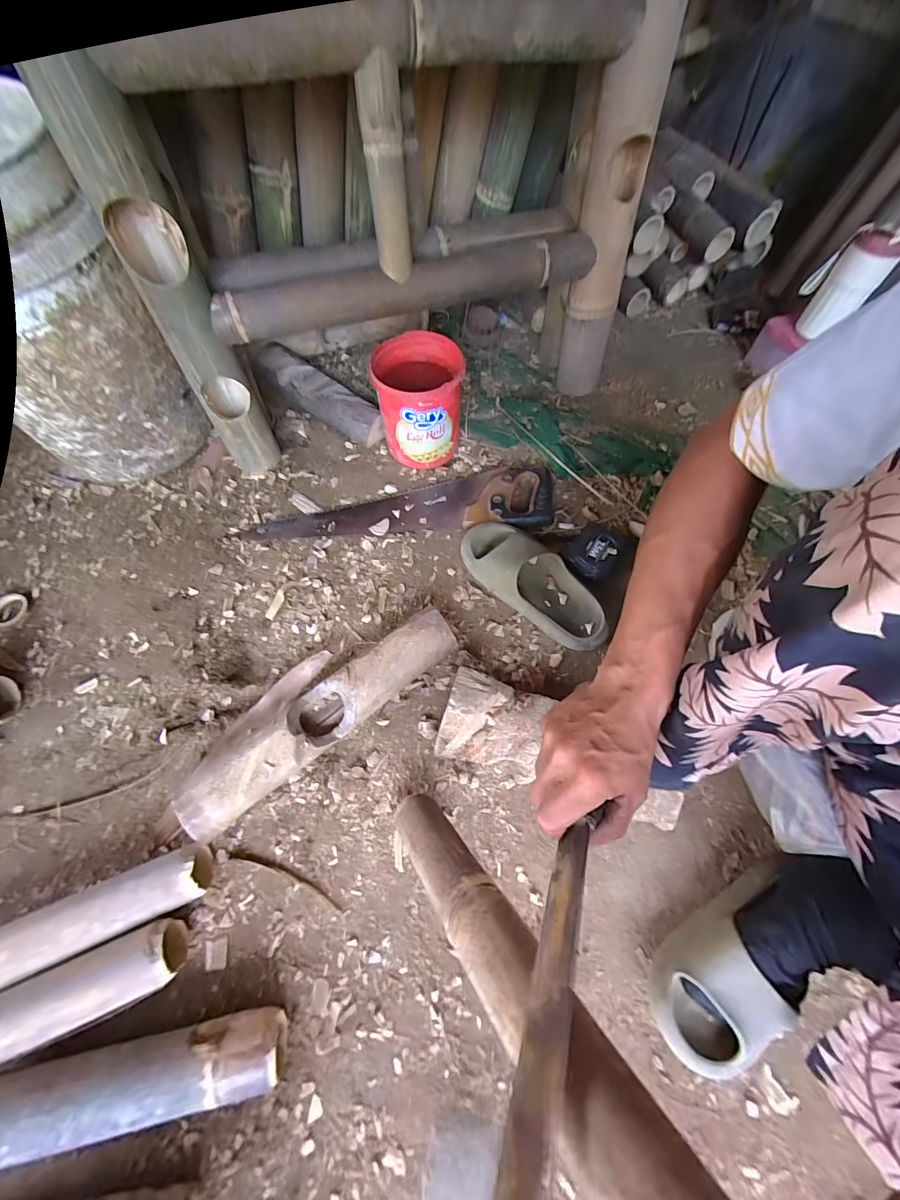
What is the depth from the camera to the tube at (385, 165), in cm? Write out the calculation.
Opposite edges: (374, 47), (391, 280)
Physical span across the view: about 28.3 cm
Span in pixels = sqrt((391 - 374)^2 + (280 - 47)^2) = 234 px
Focal length: about 410 px
Distance = focal length * physical span / span in pixels = 410 * 28.3 / 234 = 49.6 cm
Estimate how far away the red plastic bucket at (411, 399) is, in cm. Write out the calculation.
Opposite edges: (417, 330), (417, 469)
Physical span across the view: about 23.4 cm
Span in pixels = 469 - 330 = 139 px
Distance = focal length * physical span / span in pixels = 410 * 23.4 / 139 = 69.0 cm
